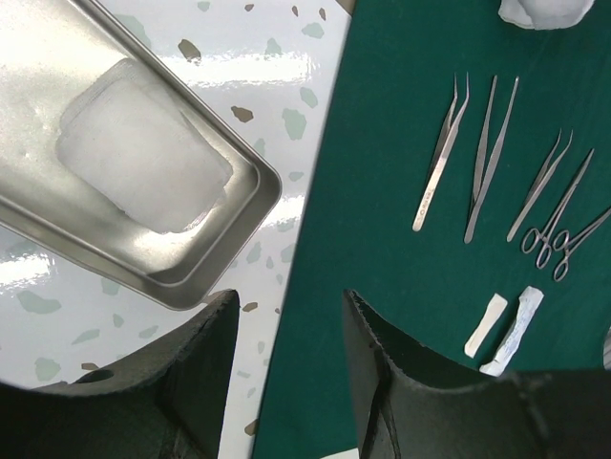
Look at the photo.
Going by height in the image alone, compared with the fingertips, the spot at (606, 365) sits lower.
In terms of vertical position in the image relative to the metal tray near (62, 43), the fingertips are further down.
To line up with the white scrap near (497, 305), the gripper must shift right.
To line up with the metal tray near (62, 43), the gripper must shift left.
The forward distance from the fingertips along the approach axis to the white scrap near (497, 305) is 0.122m.
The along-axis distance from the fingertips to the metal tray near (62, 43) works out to 0.082m.
